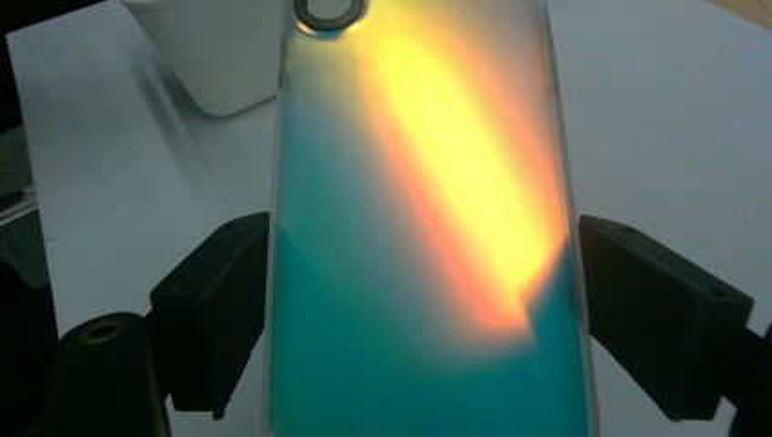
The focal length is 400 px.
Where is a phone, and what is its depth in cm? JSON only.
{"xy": [426, 337], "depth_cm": 7.5}
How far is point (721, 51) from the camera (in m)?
0.284
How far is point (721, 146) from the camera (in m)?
0.241
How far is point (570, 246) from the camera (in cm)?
8.2
